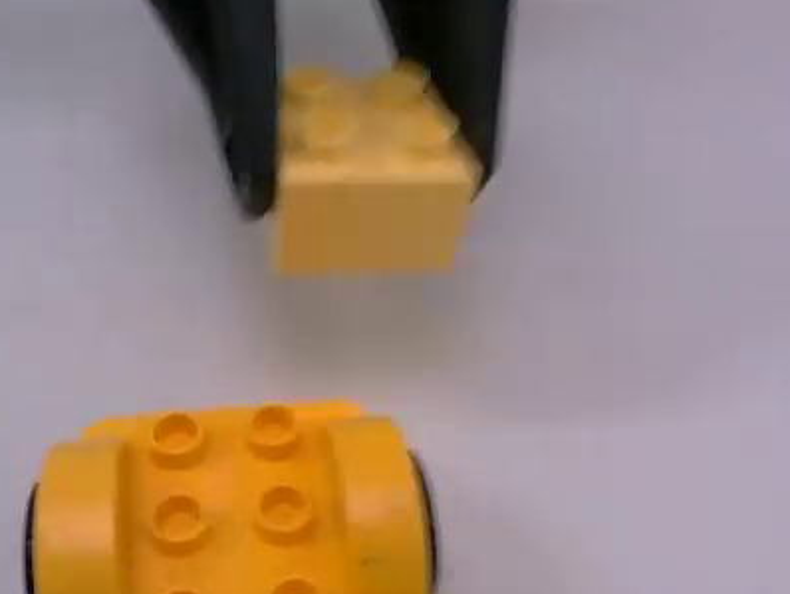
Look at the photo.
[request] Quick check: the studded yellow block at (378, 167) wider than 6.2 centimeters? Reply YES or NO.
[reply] NO
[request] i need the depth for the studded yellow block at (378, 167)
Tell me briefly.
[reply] Depth: 12.5 centimeters.
